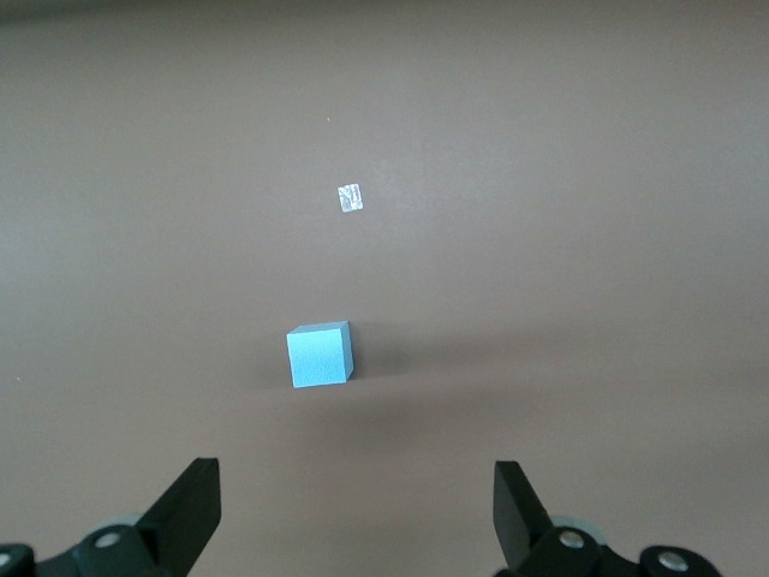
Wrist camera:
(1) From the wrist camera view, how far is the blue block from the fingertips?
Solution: about 336 mm
